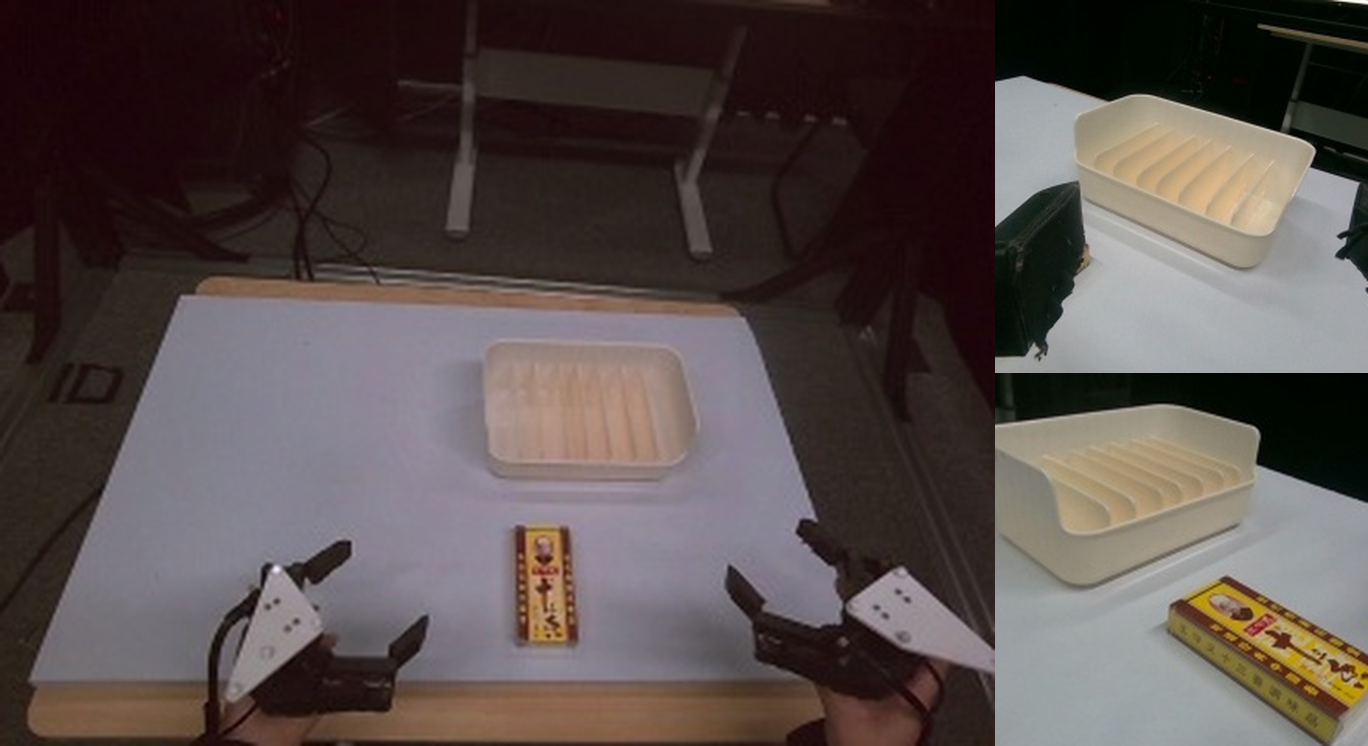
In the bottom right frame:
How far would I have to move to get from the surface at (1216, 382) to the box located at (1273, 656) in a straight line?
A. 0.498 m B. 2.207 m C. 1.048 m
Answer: C
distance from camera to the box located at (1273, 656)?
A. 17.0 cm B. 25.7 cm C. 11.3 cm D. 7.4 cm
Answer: B
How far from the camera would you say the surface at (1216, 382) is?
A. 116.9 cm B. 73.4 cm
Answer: A
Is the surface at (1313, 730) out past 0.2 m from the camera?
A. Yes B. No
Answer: A
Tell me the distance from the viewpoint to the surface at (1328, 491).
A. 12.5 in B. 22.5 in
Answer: B
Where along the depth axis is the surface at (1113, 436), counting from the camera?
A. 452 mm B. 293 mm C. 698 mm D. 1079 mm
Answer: A
